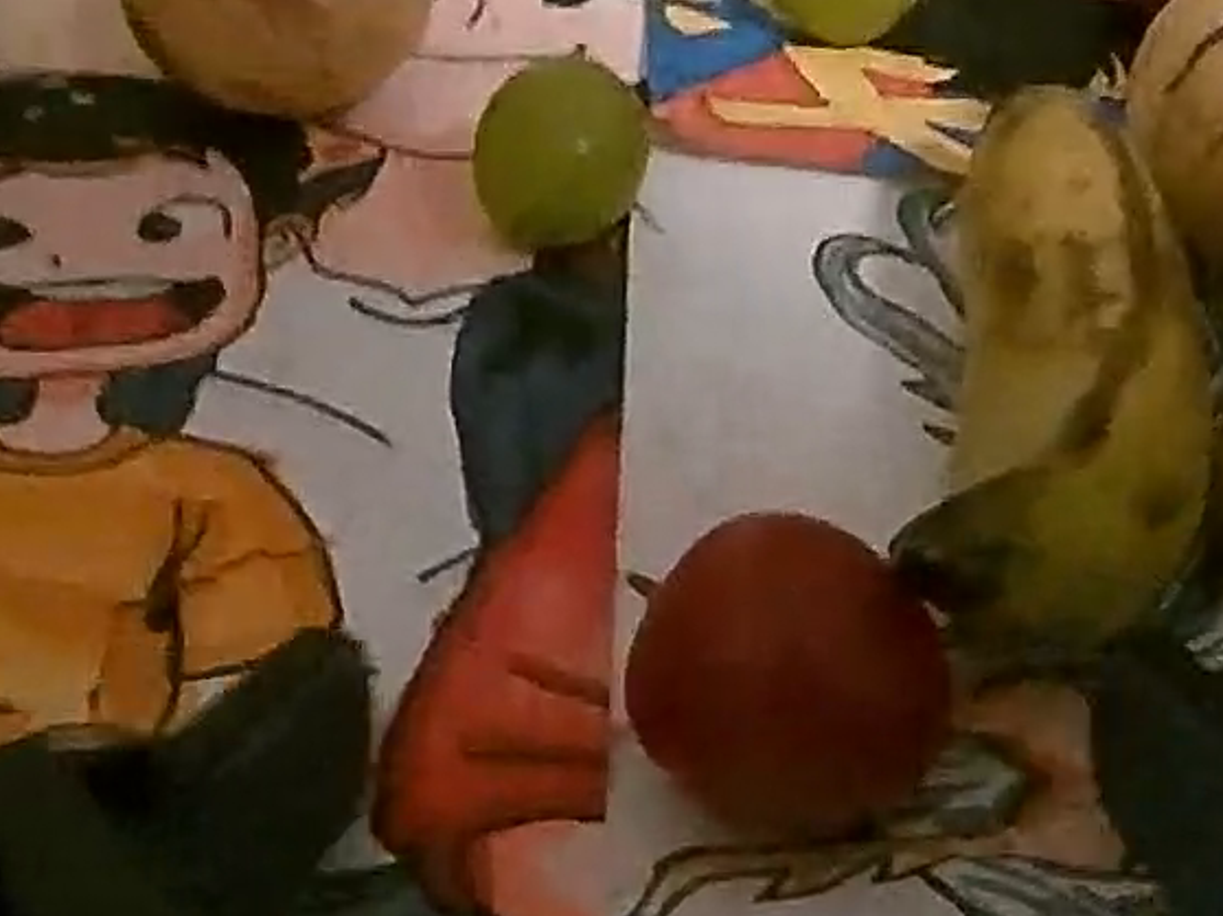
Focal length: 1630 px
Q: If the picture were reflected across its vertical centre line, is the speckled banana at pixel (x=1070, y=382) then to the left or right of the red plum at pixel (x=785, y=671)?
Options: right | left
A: left
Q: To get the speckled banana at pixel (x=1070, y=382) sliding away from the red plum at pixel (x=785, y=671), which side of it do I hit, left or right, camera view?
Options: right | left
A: left
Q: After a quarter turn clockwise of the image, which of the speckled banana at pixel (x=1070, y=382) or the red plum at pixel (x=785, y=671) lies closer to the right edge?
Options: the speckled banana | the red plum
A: the speckled banana
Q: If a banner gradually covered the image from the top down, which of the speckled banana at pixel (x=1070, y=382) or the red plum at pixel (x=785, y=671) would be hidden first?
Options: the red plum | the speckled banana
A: the speckled banana
